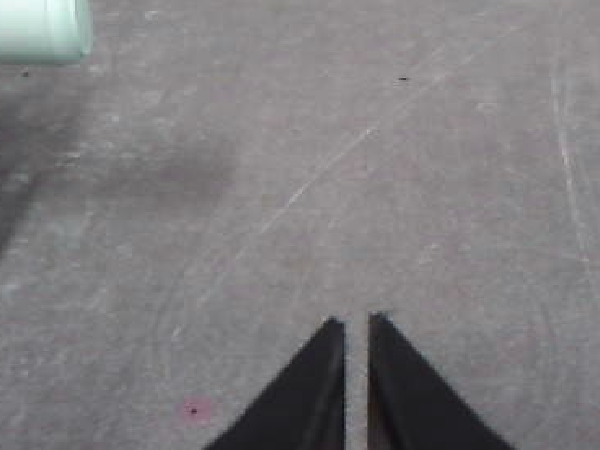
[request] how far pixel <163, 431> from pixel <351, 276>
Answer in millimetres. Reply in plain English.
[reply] My estimate is 97 mm.
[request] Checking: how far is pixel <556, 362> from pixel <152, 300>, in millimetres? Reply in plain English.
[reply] The distance is about 155 mm.
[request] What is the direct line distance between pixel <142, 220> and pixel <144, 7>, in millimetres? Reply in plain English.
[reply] Roughly 245 mm.
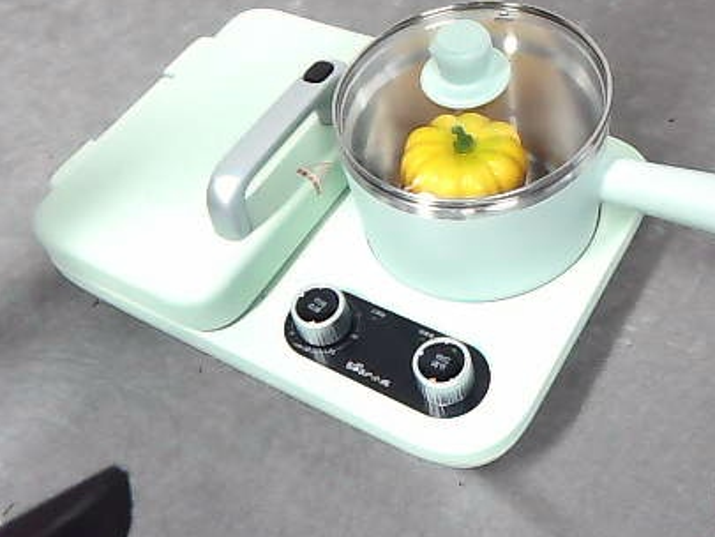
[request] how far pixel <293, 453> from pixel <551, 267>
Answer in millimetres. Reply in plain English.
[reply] My estimate is 196 mm.
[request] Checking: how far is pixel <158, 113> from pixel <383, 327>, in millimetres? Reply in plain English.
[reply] The distance is about 237 mm.
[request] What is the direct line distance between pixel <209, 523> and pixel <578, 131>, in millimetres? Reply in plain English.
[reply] Roughly 317 mm.
